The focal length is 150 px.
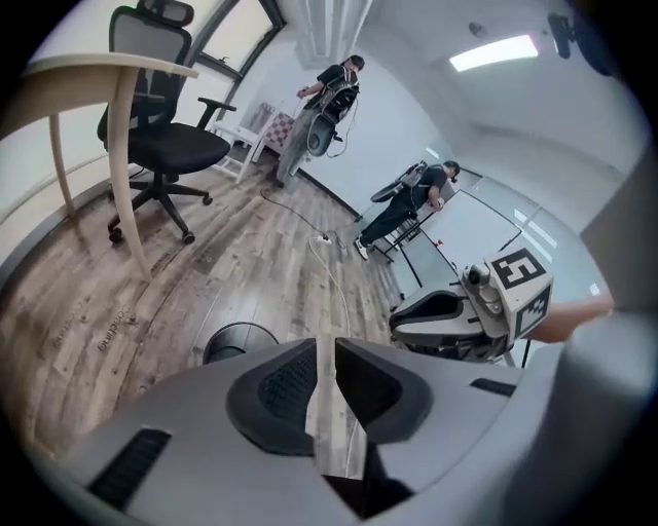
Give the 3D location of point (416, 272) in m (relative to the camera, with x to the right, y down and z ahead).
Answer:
(1.262, 0.130, 1.920)

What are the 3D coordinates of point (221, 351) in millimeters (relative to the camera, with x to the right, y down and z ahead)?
(-414, 361, 513)

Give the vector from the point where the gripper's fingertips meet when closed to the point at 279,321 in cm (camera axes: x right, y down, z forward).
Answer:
(-24.6, 25.5, 67.2)

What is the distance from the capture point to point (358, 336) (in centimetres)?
108.6

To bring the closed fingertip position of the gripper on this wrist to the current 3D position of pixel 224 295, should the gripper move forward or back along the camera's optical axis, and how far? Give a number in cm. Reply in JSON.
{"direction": "forward", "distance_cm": 56.0}

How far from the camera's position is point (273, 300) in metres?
0.84

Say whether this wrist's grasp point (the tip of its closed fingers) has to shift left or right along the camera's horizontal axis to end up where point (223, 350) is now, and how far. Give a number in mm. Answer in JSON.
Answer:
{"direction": "left", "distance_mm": 417}

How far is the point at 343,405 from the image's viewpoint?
0.67 meters

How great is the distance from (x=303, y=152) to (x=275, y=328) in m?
2.07

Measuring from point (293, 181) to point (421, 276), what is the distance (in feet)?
7.71

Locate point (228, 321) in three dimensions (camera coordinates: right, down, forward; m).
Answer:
(-0.427, 0.261, 0.612)

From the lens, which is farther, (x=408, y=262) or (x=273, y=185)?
(x=408, y=262)

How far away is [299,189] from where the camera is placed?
87.66 inches

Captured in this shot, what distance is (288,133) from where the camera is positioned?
1.66m

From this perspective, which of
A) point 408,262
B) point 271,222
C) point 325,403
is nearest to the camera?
point 325,403

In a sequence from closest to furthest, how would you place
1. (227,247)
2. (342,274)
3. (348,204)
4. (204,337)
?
1. (204,337)
2. (227,247)
3. (342,274)
4. (348,204)

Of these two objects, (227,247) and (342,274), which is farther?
(342,274)

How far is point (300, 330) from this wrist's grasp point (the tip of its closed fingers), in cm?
80.2

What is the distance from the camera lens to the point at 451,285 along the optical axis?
17.7cm

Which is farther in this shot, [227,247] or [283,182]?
[283,182]

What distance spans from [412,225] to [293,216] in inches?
79.07

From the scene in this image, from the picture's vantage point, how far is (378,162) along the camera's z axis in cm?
251.2

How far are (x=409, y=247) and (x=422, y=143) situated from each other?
2.04m

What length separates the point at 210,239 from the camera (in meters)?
0.78

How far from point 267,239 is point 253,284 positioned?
41.5 cm

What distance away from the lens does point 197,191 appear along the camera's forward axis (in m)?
0.77

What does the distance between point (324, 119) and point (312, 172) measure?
4.337 ft
